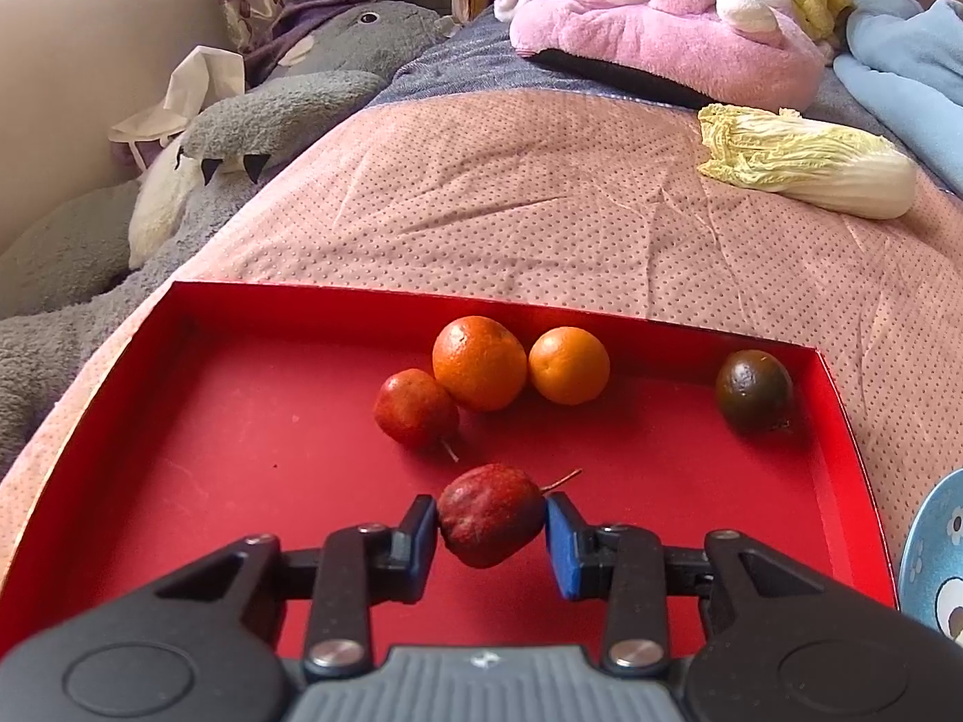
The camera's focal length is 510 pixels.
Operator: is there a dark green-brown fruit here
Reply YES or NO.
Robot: YES.
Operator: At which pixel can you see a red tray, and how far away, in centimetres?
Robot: column 239, row 454, 20cm
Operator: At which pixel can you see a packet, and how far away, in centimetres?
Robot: I can't answer that: there isn't a packet in the photo.
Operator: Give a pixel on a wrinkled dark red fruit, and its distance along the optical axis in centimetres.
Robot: column 480, row 537, 14cm
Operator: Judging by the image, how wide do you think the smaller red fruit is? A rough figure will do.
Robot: I'd put it at 3cm.
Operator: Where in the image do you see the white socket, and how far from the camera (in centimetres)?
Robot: I can't answer that: there isn't a white socket in the photo.
